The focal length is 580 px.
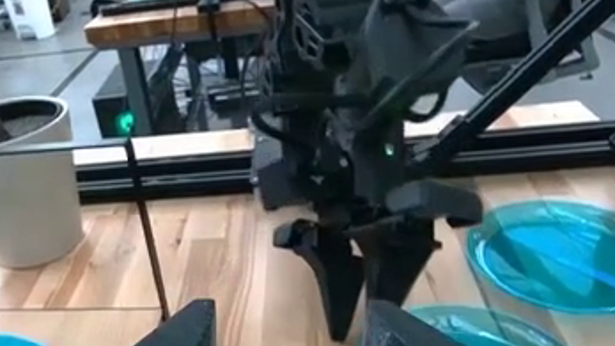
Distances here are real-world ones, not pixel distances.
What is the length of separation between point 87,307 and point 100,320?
3.50 inches

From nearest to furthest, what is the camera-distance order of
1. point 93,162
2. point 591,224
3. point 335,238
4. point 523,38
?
point 335,238 < point 591,224 < point 93,162 < point 523,38

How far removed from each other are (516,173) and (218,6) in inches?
46.35

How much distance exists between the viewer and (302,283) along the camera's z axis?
49.7 cm

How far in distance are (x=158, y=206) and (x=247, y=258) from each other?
15.5 cm

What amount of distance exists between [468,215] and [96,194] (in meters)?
0.443

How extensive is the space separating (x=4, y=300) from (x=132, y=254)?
0.411ft

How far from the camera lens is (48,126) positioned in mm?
500

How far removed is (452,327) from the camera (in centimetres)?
43.8

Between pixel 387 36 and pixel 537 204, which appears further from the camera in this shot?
pixel 537 204

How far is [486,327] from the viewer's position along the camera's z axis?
0.436m

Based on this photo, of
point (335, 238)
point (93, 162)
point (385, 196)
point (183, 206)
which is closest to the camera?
point (385, 196)

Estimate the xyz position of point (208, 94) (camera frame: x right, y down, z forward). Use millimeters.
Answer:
(-458, -351, 2627)

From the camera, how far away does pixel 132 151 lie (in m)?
0.353

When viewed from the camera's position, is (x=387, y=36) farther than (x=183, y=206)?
No

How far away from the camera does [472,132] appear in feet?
2.068

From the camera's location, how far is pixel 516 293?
463 millimetres

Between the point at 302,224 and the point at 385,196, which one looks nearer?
the point at 385,196

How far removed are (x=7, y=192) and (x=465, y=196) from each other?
0.386 m

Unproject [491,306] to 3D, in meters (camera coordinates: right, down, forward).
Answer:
(0.142, 0.105, 0.457)

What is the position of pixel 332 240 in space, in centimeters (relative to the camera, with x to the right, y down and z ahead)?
(1.8, 5.3, 44.5)

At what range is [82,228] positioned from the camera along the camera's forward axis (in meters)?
0.590

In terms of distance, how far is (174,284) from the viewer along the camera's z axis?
0.505 m
